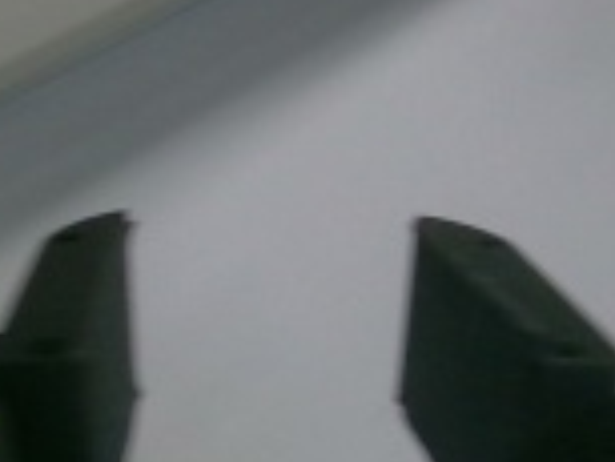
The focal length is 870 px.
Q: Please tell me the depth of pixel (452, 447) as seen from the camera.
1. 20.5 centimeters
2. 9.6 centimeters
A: 2. 9.6 centimeters
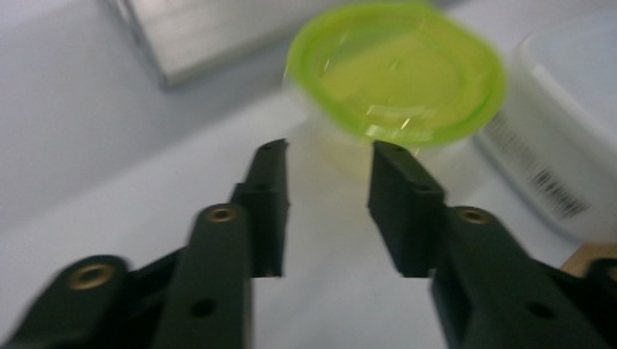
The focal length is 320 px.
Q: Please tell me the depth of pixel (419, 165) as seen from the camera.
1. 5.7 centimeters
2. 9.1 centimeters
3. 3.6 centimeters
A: 2. 9.1 centimeters
